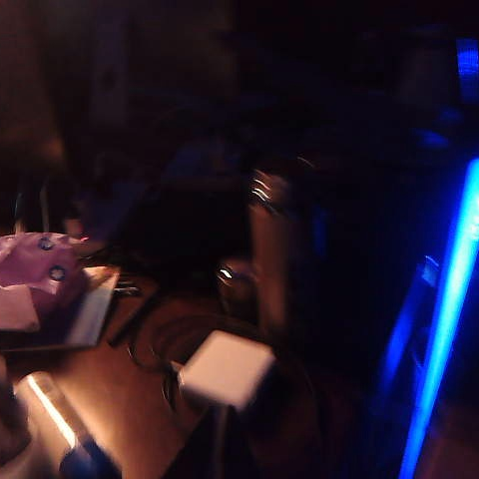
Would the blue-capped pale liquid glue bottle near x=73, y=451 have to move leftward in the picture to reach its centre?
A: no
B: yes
A: no
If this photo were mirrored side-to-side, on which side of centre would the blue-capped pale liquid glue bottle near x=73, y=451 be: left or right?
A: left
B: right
B: right
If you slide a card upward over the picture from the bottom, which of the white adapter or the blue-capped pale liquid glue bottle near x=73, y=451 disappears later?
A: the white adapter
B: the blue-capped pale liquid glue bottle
A: the white adapter
